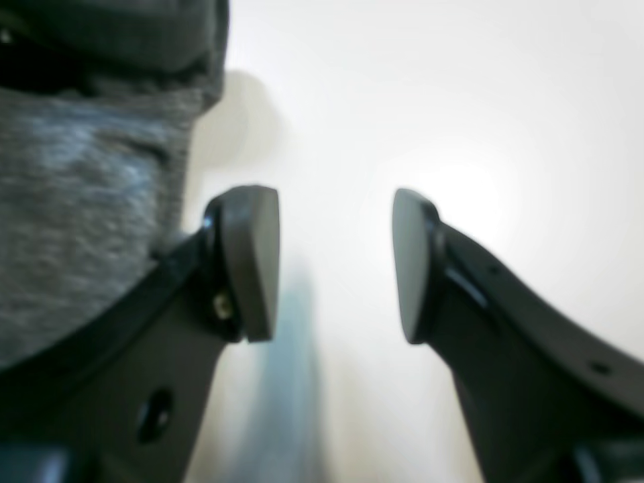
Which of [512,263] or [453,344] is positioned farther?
[512,263]

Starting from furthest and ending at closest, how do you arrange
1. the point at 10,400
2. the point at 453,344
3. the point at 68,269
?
the point at 68,269 → the point at 453,344 → the point at 10,400

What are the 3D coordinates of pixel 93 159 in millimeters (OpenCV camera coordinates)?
(-91, -33, 149)

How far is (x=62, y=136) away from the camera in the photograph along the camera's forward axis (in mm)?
150

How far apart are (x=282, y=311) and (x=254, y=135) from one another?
3.31 inches

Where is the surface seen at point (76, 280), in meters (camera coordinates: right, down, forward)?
(-0.092, 0.015, 0.141)

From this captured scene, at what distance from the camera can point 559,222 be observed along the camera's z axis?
177mm

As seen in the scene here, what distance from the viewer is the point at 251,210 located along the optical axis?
3.39 inches

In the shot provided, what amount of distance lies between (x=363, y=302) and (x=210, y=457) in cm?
8.9

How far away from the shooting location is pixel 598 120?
18.9 cm

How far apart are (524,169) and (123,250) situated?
187mm

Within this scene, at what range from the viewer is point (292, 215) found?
0.171 meters

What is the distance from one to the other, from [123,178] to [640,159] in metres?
0.250

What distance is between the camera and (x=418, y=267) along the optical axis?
87 mm

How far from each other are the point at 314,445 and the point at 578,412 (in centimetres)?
12.7

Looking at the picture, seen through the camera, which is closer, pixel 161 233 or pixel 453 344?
pixel 453 344

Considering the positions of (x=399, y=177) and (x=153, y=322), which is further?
(x=399, y=177)

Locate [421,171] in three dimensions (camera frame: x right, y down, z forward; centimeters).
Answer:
(4.9, -3.4, 17.9)

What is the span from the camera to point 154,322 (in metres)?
0.067

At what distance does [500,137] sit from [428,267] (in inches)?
5.34

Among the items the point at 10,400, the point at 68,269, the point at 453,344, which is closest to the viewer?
the point at 10,400

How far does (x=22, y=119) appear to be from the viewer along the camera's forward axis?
0.151 metres

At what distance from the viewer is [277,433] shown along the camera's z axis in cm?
15.3
